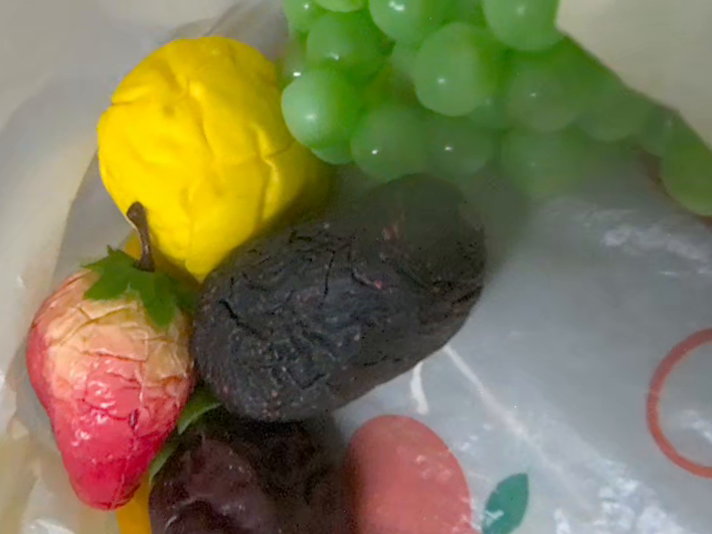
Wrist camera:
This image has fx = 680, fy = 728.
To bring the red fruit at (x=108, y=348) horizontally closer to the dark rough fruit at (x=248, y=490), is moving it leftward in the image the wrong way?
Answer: yes
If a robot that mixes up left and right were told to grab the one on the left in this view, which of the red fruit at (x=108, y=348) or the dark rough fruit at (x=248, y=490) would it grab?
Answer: the dark rough fruit
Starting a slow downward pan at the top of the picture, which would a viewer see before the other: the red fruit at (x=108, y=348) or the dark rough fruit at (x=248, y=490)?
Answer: the red fruit
